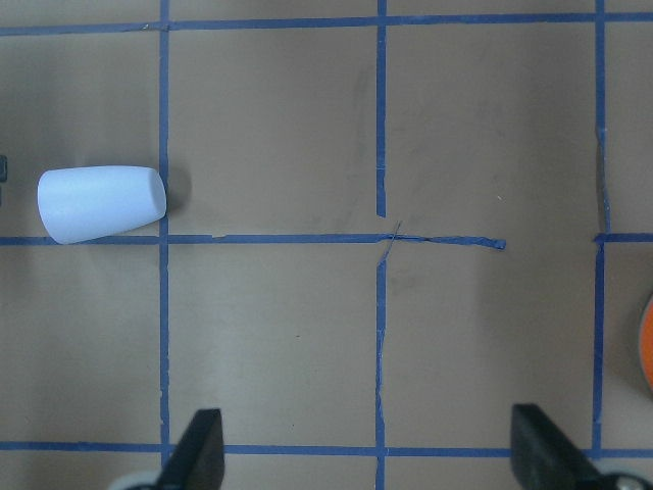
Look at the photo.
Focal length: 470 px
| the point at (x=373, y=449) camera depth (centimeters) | 52.5 |
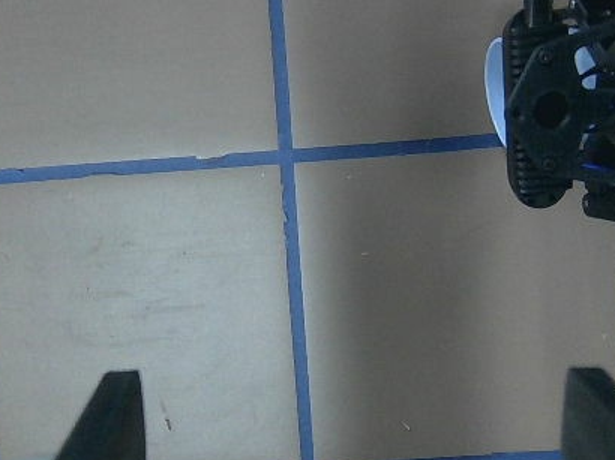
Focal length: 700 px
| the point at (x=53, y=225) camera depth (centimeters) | 51.5 |
